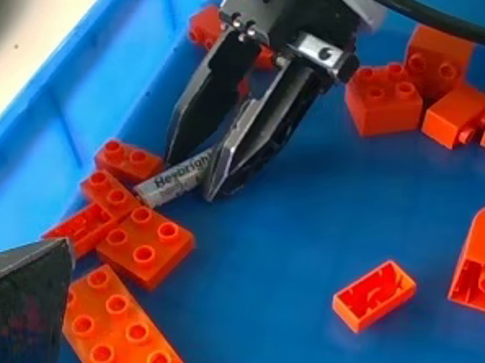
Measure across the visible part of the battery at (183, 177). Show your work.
True span ~ 3.5 cm
Opposite edges: (140, 199), (209, 164)
Apparent span = sqrt((209 - 140)**2 + (199 - 164)**2) = 77 px
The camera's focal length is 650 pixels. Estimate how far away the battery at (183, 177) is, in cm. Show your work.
Distance = focal length * true span / apparent span = 650 * 3.5 / 77 = 29.5 cm
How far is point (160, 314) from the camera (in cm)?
25.5
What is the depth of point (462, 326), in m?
0.25
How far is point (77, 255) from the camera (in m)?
0.27
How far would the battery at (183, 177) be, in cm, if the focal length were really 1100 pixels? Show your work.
Distance = focal length * true span / apparent span = 1100 * 3.5 / 77 = 50.0 cm
